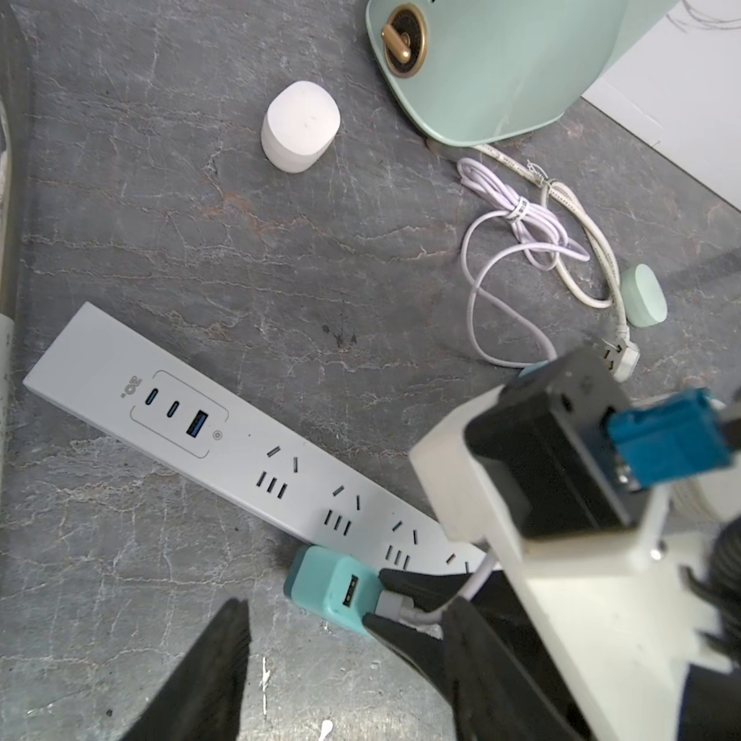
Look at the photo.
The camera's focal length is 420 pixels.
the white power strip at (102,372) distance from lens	190 mm
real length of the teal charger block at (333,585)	47 mm
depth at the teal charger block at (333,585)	196 mm
